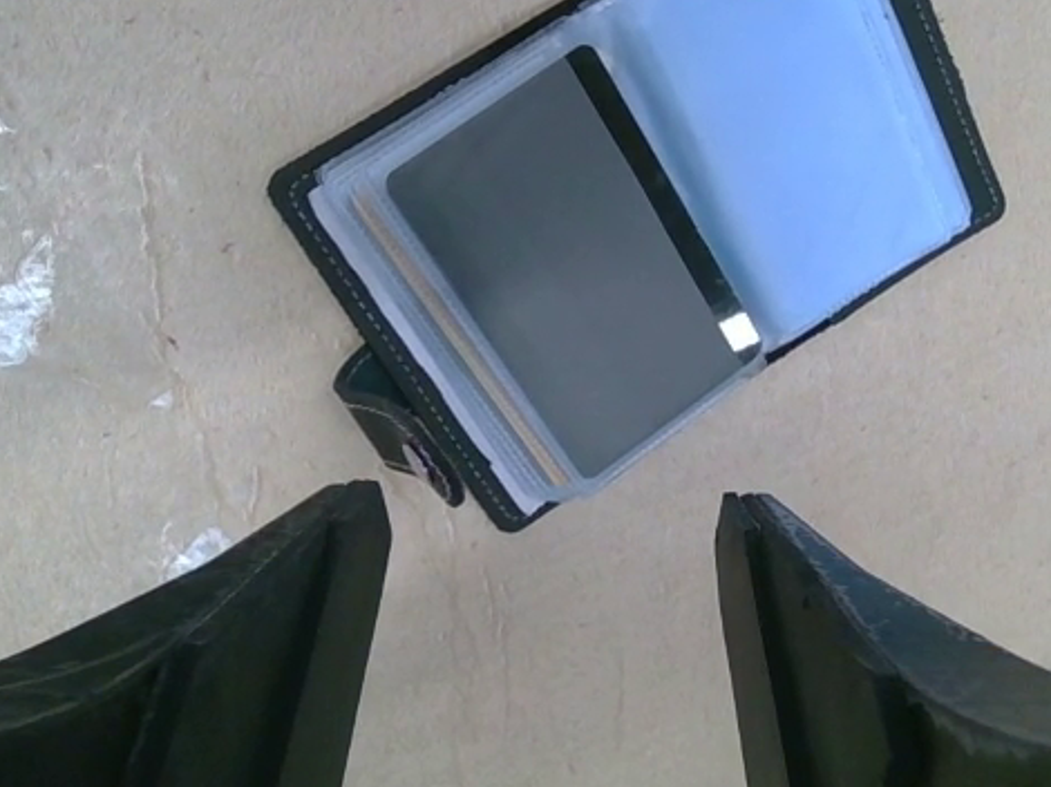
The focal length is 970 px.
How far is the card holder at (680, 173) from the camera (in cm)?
23.5
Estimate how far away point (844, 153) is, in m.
0.237
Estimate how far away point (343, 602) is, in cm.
12.4
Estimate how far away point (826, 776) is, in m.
0.084
